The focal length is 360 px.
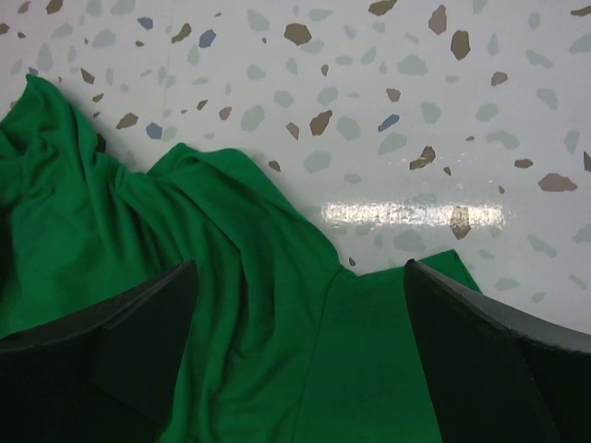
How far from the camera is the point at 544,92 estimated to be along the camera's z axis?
225 millimetres

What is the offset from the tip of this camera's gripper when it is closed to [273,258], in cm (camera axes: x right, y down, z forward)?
(-1.8, 0.3, 9.2)

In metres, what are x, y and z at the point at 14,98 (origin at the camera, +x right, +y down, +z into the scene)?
(-0.244, -0.109, 0.304)

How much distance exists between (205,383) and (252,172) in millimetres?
143

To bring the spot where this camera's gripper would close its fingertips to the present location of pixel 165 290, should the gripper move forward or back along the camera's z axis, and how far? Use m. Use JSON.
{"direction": "back", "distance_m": 0.035}

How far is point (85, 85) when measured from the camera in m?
0.292

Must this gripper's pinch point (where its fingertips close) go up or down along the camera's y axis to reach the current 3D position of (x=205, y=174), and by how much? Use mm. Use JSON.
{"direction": "up", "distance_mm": 52}

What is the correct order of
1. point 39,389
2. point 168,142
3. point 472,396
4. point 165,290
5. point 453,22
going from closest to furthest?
point 39,389
point 472,396
point 165,290
point 453,22
point 168,142

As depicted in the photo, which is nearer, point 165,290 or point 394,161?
point 165,290

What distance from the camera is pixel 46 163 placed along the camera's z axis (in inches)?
10.96

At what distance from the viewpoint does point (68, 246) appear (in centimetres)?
24.8

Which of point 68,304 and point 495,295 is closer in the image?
point 495,295

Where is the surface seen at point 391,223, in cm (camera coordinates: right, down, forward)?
(5.8, -0.2, 23.5)

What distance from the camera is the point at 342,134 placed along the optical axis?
9.75 inches

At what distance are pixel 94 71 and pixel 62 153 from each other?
0.246 feet

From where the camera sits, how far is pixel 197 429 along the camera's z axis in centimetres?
23.8

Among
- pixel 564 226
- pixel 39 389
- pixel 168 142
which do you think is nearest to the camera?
pixel 39 389

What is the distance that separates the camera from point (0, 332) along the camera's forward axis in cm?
25.3

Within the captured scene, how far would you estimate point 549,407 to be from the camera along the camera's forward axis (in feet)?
0.204

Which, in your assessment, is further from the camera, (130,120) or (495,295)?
(130,120)

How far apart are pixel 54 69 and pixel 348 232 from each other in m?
0.278

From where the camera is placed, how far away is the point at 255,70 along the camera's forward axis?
26.4 centimetres

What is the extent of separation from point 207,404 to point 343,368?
3.66 inches

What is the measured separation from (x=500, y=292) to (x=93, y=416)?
8.55 inches

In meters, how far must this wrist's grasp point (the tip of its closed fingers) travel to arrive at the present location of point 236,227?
0.091

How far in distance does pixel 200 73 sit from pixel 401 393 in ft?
0.862

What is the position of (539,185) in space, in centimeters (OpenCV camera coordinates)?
(14.5, -2.6, 22.1)
